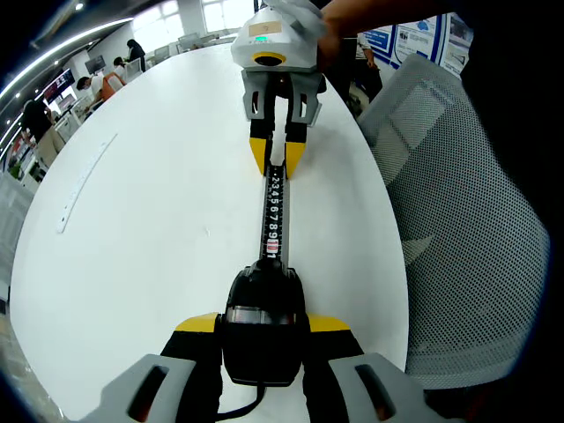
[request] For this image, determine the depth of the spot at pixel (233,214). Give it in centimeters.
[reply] The camera is 20.8 centimeters from the spot at pixel (233,214).
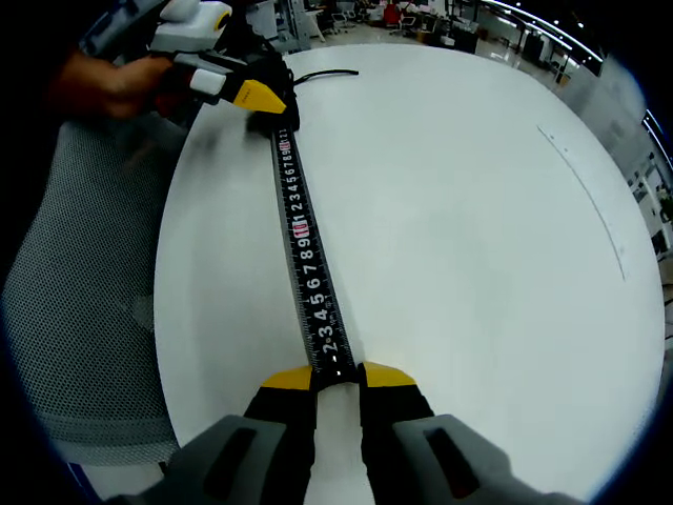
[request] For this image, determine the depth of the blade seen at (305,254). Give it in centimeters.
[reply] The camera is 14.0 centimeters from the blade seen at (305,254).
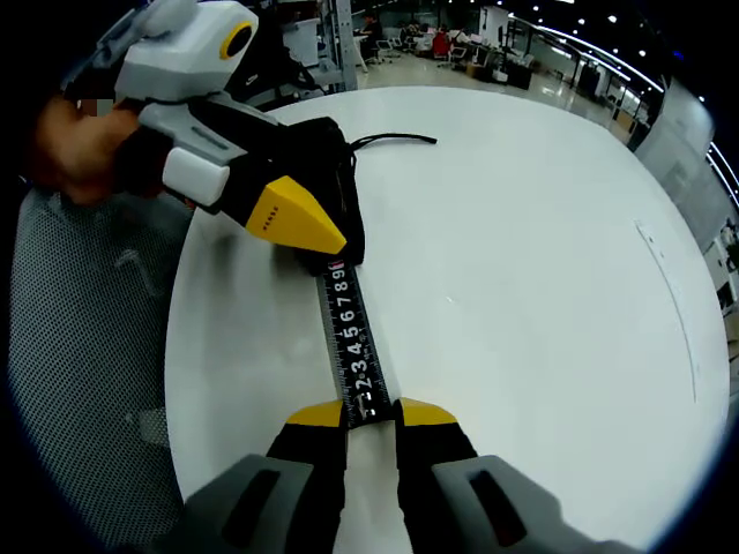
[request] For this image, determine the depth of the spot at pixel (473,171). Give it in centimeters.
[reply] The camera is 22.4 centimeters from the spot at pixel (473,171).
